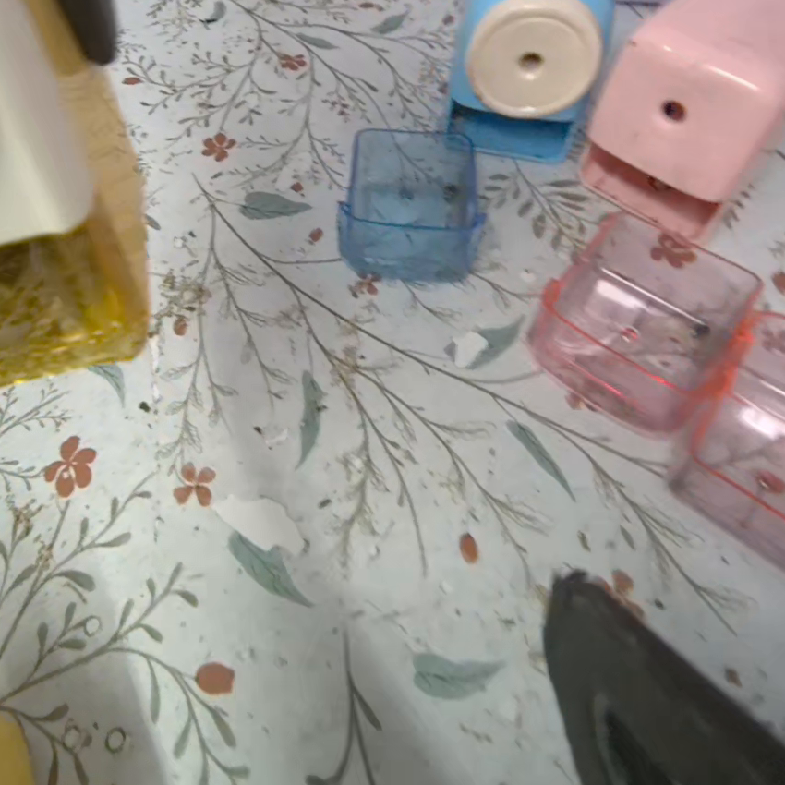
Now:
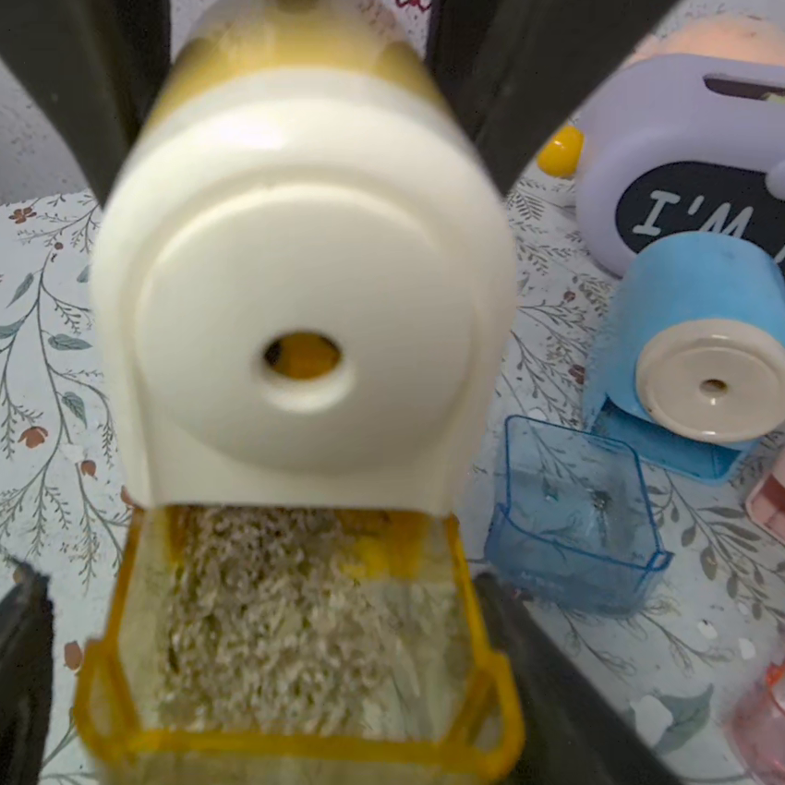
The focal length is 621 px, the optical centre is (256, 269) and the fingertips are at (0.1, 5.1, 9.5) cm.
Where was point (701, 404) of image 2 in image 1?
[521, 81]
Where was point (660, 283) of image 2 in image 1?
out of view
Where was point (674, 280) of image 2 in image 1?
out of view
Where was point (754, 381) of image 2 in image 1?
[562, 46]
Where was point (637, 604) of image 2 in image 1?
[468, 267]
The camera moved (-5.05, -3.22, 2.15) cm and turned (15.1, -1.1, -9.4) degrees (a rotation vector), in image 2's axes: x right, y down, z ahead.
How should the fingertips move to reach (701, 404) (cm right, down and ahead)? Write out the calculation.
In image 1: (521, 81)
Lens distortion: small
With the camera's turn undone = (521, 81) rotated by (-15.1, 1.1, 9.4) degrees = (539, 293)
Disparity in x = 539 − 701 = -162 px
Pixels from centre = 539 − 256 = 283 px
Depth = (focal length × move right − pixels from centre × move ahead) / disparity = (621 × (-5.05) − 283 × 2.15) / (-162) = (-3136.05 − 608.45) / (-162) = -3744.5 / (-162) = 23.1 cm
Right of the camera ≈ 16.6 cm
Down from the camera ≈ 4.7 cm
Offset = (right, down, depth) − fingertips = (16.6, 4.7, 23.1) − (0.1, 5.1, 9.5) = (16.5, -0.4, 13.6) cm
Would the fingertips close on that exact spot? no
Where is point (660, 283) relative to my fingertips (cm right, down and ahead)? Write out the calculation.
In image 1: out of view, so can't triangulate
Depth by eye ≈ 24.7 cm
Right of the camera = (x − centre x) × depth / focal length = (660 − 256) × 24.7 / 621 = 16.1 cm
Down from the camera = (y − centre y) × depth / focal length = (283 − 269) × 24.7 / 621 = 0.6 cm
Offset = (right, down, depth) − fingertips = (16.1, 0.6, 24.7) − (0.1, 5.1, 9.5) = (16.0, -4.5, 15.2) cm
Would the fingertips close on that exact spot? no
